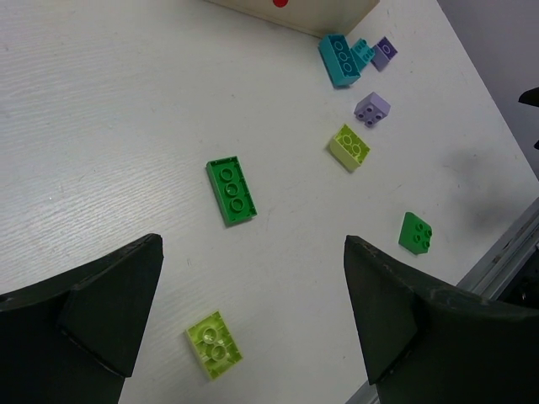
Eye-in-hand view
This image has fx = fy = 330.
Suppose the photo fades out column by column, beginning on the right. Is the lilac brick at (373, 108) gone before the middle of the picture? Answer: yes
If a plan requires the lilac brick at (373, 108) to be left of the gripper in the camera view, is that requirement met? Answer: no
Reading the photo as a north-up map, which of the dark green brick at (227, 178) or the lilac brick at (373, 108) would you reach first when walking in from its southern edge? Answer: the dark green brick
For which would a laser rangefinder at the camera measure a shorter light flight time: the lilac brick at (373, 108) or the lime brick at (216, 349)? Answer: the lime brick
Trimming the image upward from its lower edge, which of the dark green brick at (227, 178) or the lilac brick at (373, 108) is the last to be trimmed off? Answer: the lilac brick
